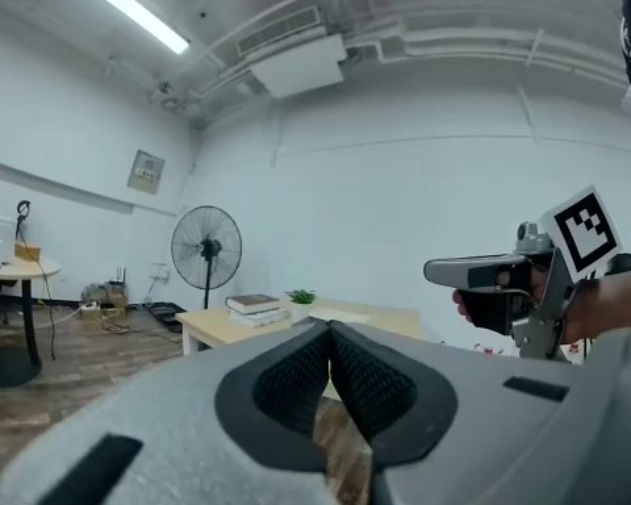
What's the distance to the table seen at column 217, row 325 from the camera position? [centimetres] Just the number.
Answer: 71.6
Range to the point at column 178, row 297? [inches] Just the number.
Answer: 99.4
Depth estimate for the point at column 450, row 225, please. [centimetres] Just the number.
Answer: 124.0
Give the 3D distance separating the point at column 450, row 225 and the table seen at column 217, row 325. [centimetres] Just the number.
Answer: 150.4
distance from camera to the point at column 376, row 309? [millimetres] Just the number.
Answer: 1241
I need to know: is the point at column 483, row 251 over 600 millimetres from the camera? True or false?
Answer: true
